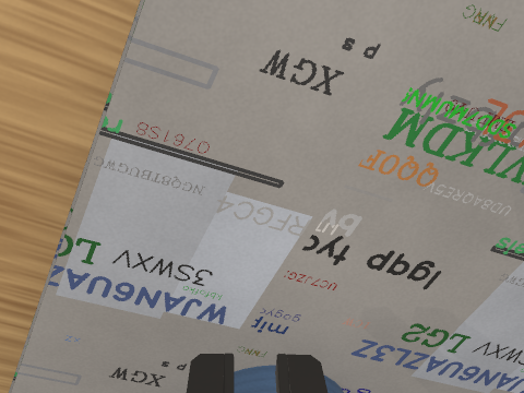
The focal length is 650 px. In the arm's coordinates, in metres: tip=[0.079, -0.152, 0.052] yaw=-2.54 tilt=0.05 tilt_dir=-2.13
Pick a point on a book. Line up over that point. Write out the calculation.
Book: at (317, 200)
Where the gripper would land: (238, 189)
Offset right in the picture: about 0.017 m
Offset up in the picture: about -0.003 m
Picture right, in the arm's axes = (cos(yaw), sin(yaw)) = (cos(-2.54), sin(-2.54)) = (-0.824, -0.566)
Picture up, in the arm's axes = (-sin(yaw), cos(yaw)) = (0.566, -0.824)
Move = offset right * picture right + offset up * picture up = 0.017 * (-0.824, -0.566) + (-0.003) * (0.566, -0.824) = (-0.016, -0.007) m
Goal = tip + move = (0.079, -0.152) + (-0.016, -0.007) = (0.063, -0.159) m
Length of the move = sqrt((-0.016)^2 + (-0.007)^2) = 0.017 m
Lined up before moving (within 0.02 m)? 0.017 < 0.02, so yes
